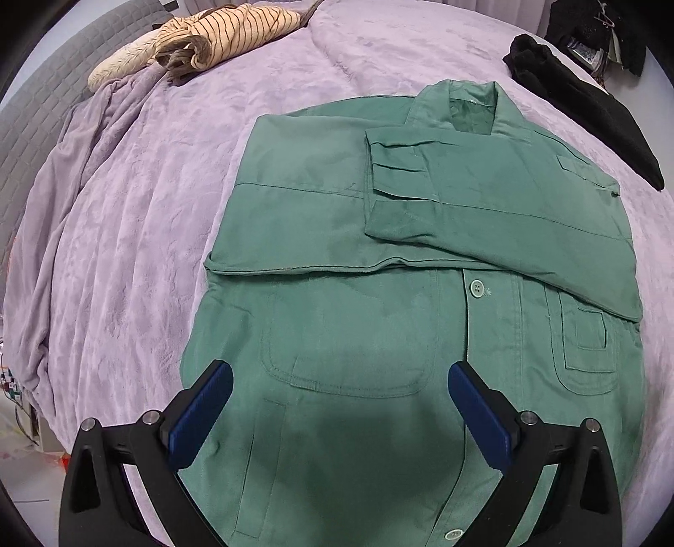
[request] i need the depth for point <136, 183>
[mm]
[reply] Close to 315 millimeters.
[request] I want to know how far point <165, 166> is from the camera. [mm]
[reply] Depth: 318 millimeters.
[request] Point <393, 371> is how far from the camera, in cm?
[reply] It's about 18.3 centimeters away.
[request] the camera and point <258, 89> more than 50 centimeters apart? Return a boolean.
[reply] false
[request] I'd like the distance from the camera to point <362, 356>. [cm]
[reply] That's 19.2 centimeters.
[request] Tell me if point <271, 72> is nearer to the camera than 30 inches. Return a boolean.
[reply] true
